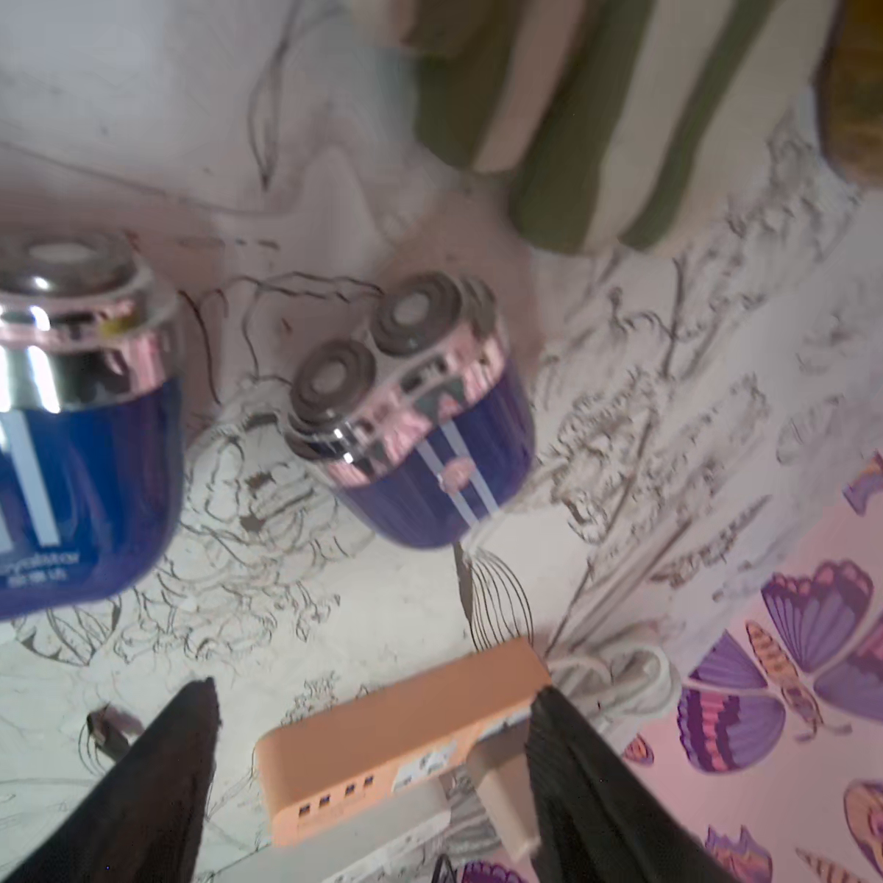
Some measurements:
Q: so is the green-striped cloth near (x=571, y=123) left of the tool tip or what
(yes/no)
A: no
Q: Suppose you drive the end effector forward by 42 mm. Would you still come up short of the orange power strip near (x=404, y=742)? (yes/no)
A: yes
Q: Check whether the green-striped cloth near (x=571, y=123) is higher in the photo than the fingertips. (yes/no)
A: yes
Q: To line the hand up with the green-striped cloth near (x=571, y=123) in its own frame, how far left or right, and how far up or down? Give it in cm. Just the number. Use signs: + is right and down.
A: (4.3, -9.6)
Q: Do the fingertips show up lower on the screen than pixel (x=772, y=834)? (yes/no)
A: no
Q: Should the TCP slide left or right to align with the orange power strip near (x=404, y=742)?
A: right
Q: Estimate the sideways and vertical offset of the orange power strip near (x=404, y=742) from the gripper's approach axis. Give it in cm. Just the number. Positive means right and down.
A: (1.4, 14.1)
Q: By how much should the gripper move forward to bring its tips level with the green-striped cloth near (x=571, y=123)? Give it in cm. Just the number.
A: 6.3
